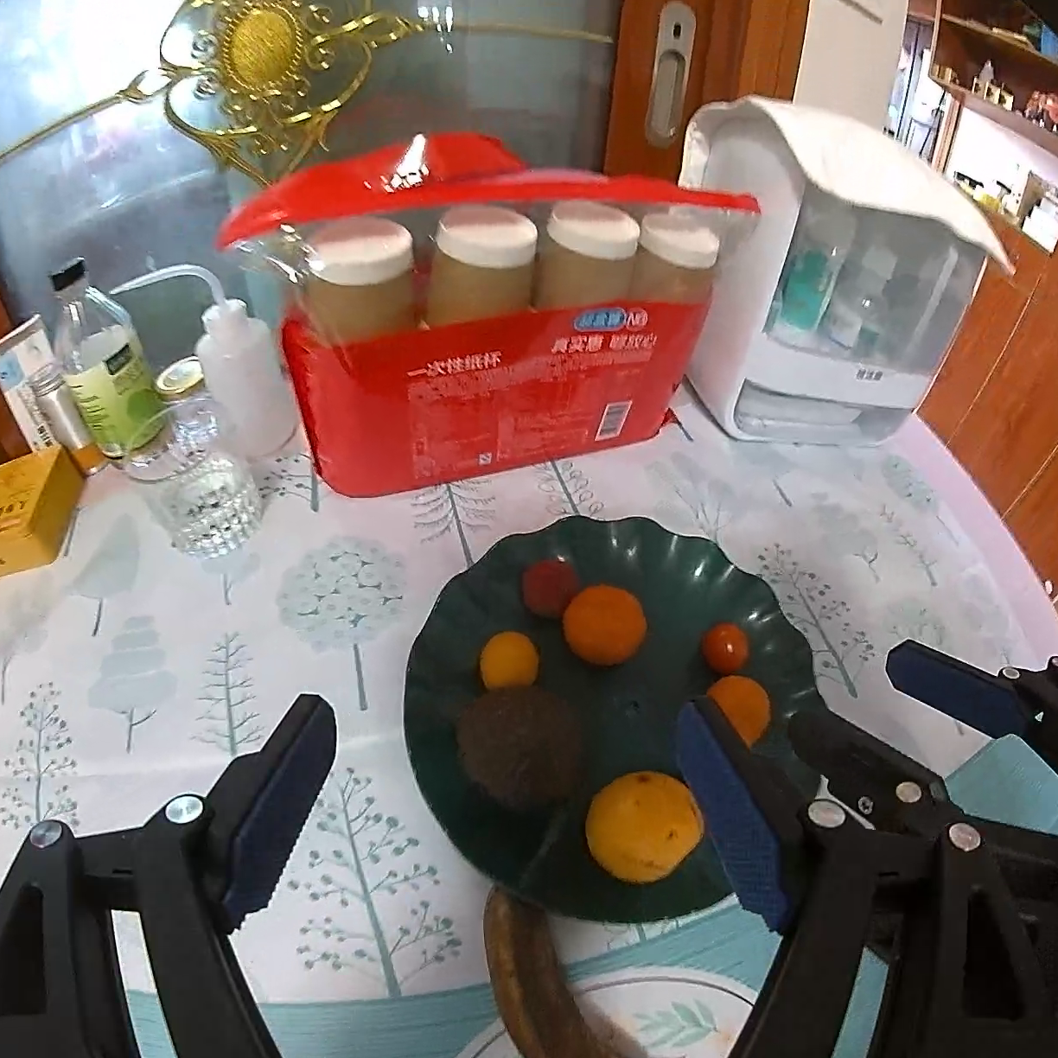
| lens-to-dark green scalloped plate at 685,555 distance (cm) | 33.3 |
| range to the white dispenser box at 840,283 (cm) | 32.5 |
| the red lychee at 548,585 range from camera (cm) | 30.6 |
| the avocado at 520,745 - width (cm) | 5.7 |
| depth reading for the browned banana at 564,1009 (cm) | 17.4 |
